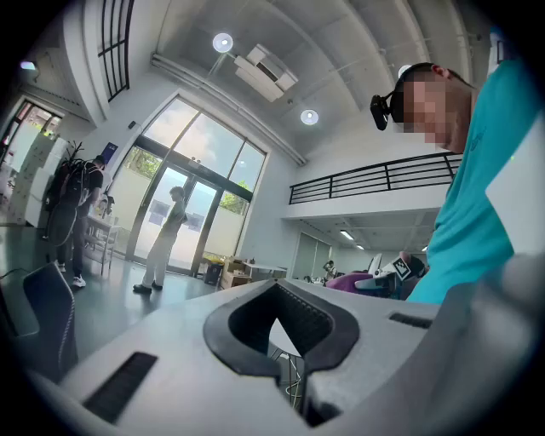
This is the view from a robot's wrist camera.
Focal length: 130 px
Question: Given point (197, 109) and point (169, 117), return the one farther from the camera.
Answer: point (197, 109)

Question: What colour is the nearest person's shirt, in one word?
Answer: Teal

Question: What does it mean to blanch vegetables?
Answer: Boil briefly, then chill in ice water

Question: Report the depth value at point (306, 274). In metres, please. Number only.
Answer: 5.58

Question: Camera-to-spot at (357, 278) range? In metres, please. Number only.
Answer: 0.31

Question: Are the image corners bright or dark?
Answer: The corners of the image are dark.

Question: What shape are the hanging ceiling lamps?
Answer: The hanging ceiling lamps look round.

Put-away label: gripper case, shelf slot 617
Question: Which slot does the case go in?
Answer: The gripper case goes in slot 617.

